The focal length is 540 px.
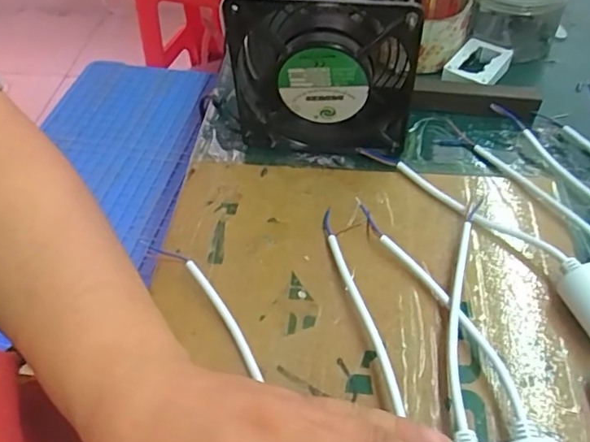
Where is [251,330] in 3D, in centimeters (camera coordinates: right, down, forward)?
(-2.5, 6.3, 31.2)

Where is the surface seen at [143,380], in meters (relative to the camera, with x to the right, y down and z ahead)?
(-0.066, 0.069, 0.238)

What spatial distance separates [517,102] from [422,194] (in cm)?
11.7

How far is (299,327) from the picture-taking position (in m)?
0.311

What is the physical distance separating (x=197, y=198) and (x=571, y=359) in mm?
254

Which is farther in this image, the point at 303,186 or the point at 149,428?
the point at 303,186

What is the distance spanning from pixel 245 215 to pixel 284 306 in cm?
7.6

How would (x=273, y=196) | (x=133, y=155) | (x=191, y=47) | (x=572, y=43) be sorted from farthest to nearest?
(x=191, y=47), (x=133, y=155), (x=572, y=43), (x=273, y=196)

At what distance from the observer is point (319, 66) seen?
1.129ft

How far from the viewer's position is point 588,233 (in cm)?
33.1

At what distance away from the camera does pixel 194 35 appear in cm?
164.7

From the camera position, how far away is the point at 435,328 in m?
0.304

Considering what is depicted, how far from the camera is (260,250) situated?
0.349 m

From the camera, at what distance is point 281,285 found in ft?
1.083

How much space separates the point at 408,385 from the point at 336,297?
6.6 cm

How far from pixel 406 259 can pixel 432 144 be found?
12.0 cm

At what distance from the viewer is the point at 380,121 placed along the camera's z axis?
15.00 inches

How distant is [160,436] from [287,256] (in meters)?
0.154

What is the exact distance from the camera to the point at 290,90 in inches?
14.26

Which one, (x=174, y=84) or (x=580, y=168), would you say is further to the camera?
(x=174, y=84)

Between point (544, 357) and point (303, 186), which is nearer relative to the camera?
point (544, 357)

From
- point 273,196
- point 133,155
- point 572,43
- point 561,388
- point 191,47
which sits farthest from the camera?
point 191,47

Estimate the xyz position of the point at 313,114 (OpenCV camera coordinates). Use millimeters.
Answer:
(13, -74, 376)
